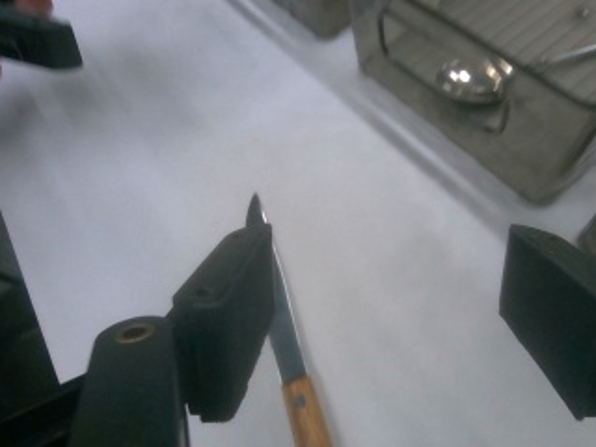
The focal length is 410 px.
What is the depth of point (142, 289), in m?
0.218
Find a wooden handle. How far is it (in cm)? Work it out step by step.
Pixel: (306, 419)
Endpoints: (288, 418), (321, 410)
Span in pixels = sqrt((321 - 288)^2 + (418 - 410)^2) = 34 px
Real span: about 1.4 cm
Depth = focal length * real span / span in pixels = 410 * 1.4 / 34 = 16.9 cm
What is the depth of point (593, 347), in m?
0.069
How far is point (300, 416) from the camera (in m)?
0.170
